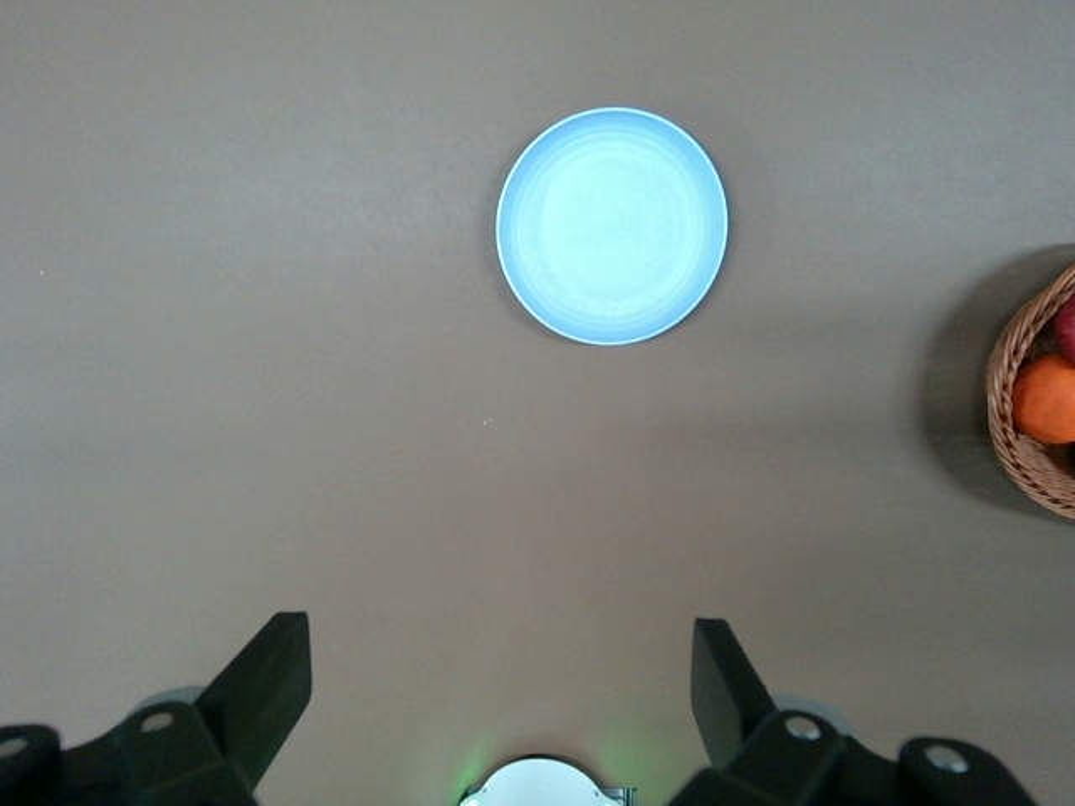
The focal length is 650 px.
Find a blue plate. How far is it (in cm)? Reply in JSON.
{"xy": [613, 209], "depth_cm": 57.5}
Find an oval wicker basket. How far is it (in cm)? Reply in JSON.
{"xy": [1035, 465], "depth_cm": 56.4}
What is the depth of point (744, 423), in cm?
62.0
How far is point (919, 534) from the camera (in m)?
0.64
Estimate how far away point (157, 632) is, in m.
0.72
